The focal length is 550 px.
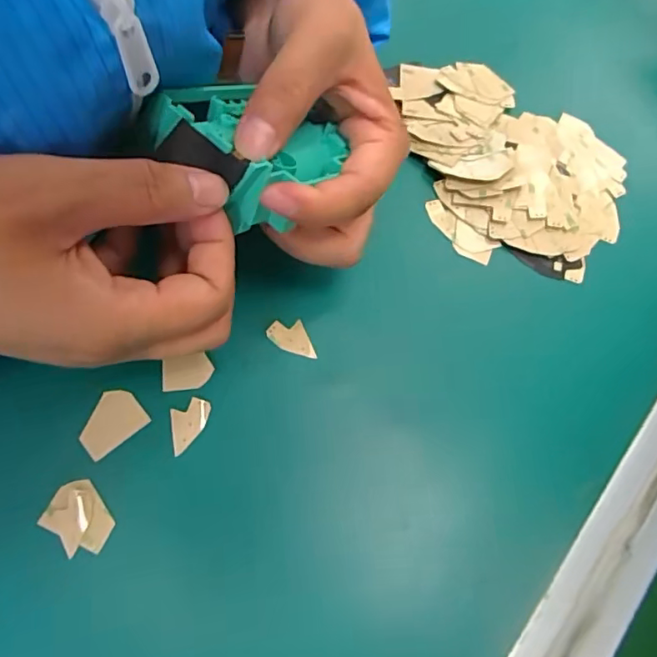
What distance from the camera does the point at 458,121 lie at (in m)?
0.320

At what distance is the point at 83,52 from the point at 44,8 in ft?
0.046

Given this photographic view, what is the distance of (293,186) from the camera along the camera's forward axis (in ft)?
0.666

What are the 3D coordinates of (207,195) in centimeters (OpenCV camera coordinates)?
(-4.2, -4.6, 19.2)

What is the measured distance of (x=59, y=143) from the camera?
179 millimetres

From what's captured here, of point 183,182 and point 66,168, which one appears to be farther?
point 183,182

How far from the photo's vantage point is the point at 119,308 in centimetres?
17.5

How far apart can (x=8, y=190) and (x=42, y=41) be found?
4.4 centimetres

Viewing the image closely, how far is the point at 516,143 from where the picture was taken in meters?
0.316

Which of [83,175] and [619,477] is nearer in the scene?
[83,175]

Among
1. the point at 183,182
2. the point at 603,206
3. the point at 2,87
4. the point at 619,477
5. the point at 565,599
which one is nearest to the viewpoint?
the point at 2,87

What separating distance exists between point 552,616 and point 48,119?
27.7 cm

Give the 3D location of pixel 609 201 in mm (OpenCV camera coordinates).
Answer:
(162, -73, 318)

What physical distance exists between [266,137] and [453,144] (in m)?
0.151

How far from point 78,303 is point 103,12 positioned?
0.085 meters

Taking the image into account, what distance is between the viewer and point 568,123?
1.097ft

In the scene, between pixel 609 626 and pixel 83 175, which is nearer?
pixel 83 175

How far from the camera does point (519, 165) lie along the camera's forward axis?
30.8 cm

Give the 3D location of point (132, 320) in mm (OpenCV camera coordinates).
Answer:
(-63, -3, 177)

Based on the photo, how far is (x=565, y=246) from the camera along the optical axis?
0.991ft

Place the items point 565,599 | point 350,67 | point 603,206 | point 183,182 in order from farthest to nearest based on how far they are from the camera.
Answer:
point 603,206 > point 565,599 > point 350,67 > point 183,182

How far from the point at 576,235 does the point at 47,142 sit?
26.1 centimetres

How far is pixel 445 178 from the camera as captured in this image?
0.309m
